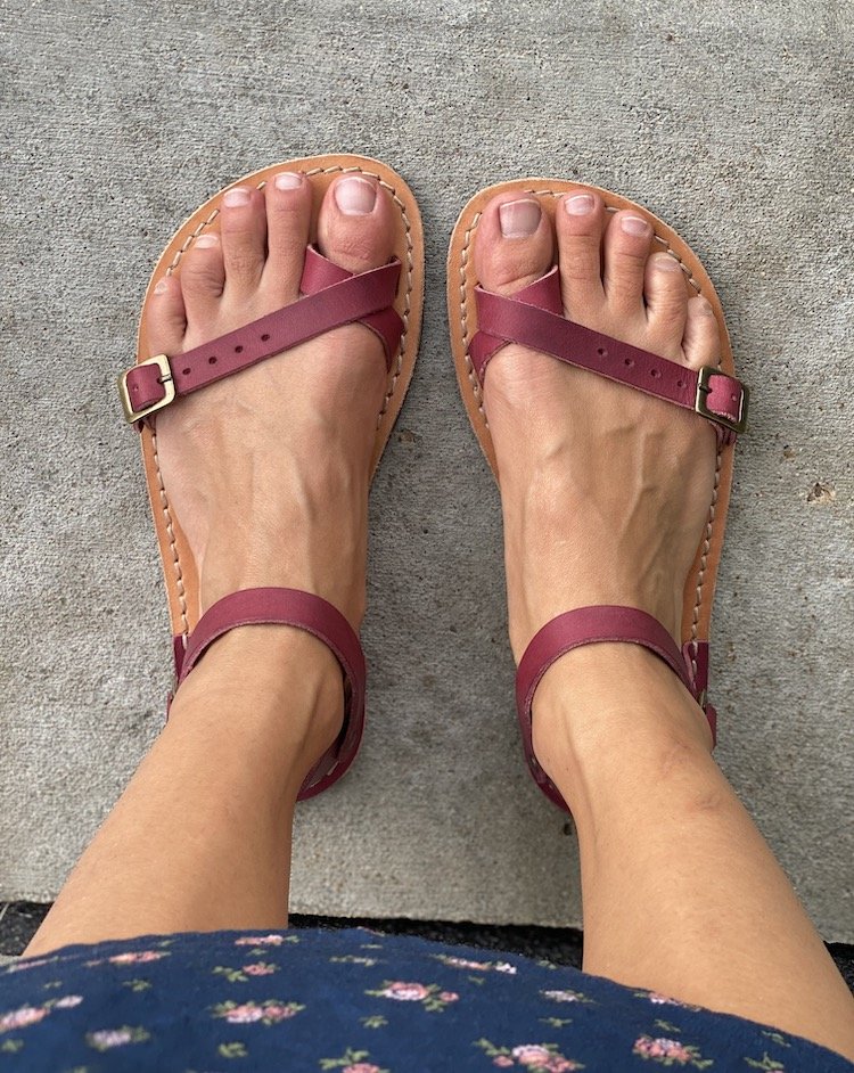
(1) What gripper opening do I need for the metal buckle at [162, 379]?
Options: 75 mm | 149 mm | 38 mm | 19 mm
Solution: 19 mm
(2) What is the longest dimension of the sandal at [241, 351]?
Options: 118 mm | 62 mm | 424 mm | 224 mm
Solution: 224 mm
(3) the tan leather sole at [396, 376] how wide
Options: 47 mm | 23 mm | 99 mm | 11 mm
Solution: 99 mm
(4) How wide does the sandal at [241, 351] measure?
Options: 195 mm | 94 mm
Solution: 94 mm
